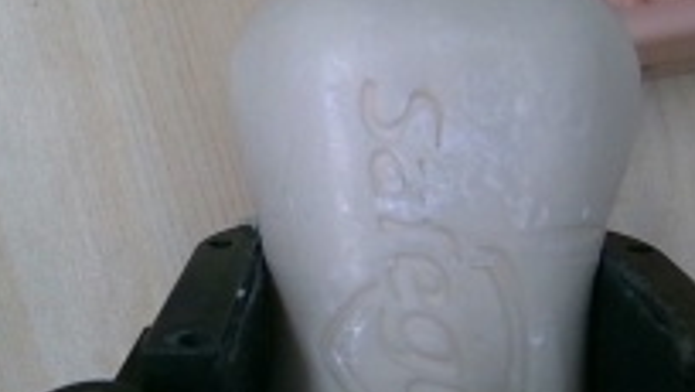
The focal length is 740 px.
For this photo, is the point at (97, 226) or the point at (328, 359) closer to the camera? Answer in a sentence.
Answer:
In the comparison between the point at (97, 226) and the point at (328, 359), the closer to the camera is the point at (328, 359).
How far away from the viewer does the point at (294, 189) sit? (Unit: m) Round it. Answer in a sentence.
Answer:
The picture puts the point at (294, 189) at a depth of 0.07 meters.
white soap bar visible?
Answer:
yep
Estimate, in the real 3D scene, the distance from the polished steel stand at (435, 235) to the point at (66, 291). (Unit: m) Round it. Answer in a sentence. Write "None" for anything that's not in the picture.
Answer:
None
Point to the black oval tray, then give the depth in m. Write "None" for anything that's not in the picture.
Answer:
None
